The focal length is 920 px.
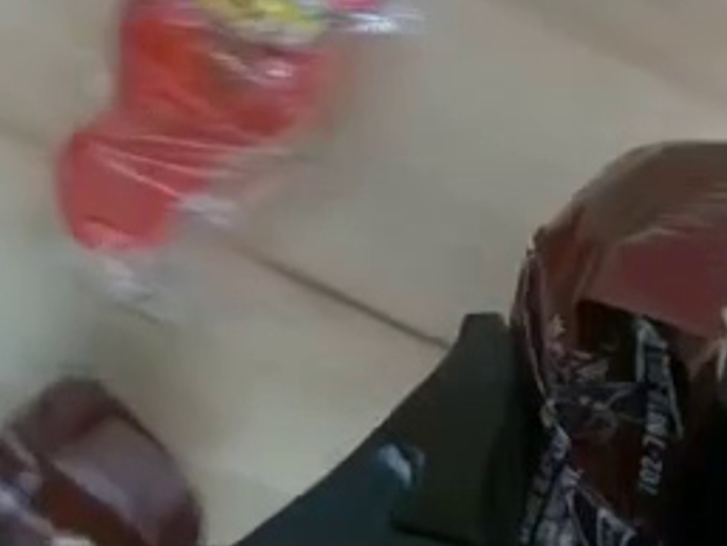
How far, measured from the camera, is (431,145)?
0.128 m

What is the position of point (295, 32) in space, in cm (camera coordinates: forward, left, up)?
(11.5, 0.8, 3.0)

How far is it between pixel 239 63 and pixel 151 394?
67 millimetres

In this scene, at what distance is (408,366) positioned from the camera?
14.9 cm

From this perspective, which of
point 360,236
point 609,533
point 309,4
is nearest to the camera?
point 609,533

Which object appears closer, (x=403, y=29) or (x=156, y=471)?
(x=403, y=29)

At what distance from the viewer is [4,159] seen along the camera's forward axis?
5.52 inches

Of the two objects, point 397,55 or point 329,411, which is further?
point 329,411

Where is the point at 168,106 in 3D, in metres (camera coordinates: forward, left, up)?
(0.120, 0.024, 0.021)

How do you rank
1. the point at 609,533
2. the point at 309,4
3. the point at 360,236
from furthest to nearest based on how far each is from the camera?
1. the point at 360,236
2. the point at 309,4
3. the point at 609,533

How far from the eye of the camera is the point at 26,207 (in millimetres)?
144

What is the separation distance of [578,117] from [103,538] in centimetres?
9.0

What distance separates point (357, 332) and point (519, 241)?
30 millimetres

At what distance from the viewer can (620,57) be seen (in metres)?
0.117

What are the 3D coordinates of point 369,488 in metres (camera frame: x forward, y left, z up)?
(0.068, -0.001, -0.015)

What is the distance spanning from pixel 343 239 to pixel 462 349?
1.87 inches

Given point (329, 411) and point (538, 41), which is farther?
point (329, 411)

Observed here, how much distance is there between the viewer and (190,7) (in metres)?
0.117

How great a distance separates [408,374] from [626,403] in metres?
0.070

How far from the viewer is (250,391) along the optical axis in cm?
15.7

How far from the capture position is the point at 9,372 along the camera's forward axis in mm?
162

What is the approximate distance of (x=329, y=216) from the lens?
0.449ft

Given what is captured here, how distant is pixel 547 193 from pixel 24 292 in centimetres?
8.2
